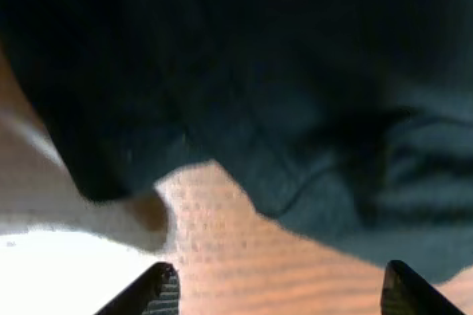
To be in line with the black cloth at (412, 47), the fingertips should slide 2.8 centimeters right.
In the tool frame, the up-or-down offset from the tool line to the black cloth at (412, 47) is 4.9 centimeters up.
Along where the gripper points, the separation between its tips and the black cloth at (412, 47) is 1.2 centimeters.
